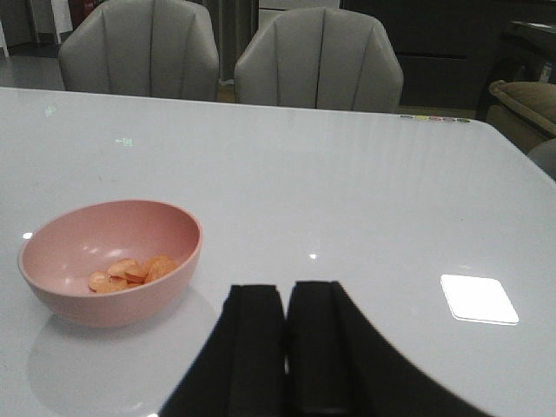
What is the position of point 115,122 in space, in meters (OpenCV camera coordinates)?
(-0.284, -0.134, 0.762)

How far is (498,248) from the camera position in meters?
0.463

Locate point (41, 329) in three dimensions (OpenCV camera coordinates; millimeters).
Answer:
(-179, 100, 330)

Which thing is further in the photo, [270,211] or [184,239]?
[270,211]

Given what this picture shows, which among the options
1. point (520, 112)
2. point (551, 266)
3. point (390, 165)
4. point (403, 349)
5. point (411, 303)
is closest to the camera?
point (403, 349)

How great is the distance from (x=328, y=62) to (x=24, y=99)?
812mm

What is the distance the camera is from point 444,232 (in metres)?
0.487

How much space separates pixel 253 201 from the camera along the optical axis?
0.528 meters

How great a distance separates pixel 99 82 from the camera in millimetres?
1329

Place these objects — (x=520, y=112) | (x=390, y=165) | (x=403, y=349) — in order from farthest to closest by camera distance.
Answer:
(x=520, y=112) → (x=390, y=165) → (x=403, y=349)

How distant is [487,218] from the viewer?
0.521m

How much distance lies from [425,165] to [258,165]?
256mm

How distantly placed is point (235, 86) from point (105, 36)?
1.480 feet

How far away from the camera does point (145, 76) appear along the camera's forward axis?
1.376 meters

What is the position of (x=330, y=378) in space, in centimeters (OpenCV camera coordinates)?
(1.1, 3.6, 8.6)

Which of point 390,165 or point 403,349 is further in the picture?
point 390,165

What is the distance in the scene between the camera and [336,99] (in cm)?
129.6

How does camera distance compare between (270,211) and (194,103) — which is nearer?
(270,211)

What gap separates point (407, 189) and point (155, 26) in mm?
1079

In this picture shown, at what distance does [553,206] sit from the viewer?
21.98 inches

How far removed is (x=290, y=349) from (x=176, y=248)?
0.303 metres

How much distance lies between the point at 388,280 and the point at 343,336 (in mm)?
326

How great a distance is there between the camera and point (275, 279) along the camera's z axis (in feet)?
1.298
